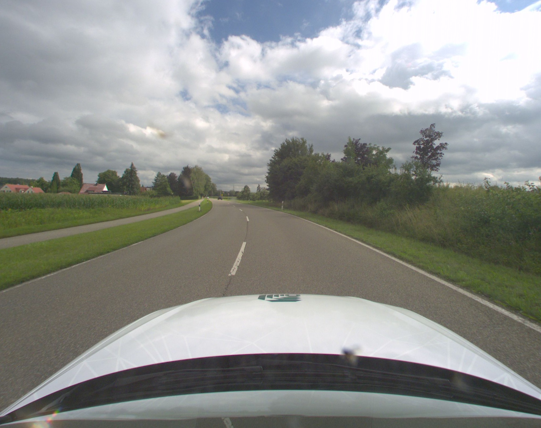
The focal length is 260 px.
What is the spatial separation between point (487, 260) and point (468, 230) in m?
1.64

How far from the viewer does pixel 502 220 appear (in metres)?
7.21

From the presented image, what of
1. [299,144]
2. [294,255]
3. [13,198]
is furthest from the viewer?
[299,144]

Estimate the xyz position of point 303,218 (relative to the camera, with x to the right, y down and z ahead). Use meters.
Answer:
(2.27, 0.29, 17.77)

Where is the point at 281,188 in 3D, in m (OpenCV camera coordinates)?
(1.67, -3.90, 38.88)

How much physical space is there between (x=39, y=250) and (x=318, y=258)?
8567 millimetres

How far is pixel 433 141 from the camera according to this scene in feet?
61.0

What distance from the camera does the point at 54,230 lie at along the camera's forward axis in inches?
552

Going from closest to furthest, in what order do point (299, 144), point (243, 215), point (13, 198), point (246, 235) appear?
point (246, 235), point (243, 215), point (13, 198), point (299, 144)

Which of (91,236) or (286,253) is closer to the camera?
(286,253)

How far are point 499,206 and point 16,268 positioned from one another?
13.0 m

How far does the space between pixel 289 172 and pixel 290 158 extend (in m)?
4.97

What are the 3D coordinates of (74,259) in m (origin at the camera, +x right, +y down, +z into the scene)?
(-4.86, 1.11, 6.65)

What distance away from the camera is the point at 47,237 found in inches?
454

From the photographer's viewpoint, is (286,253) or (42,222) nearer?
(286,253)

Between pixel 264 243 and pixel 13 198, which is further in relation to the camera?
pixel 13 198

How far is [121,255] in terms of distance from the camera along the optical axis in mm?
7449

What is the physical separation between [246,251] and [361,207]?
10.0m

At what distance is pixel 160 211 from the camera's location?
3198 centimetres

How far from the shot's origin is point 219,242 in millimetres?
9200

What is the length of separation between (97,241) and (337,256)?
354 inches

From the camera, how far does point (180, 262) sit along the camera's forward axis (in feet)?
21.5

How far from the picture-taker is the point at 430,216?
9.85 meters
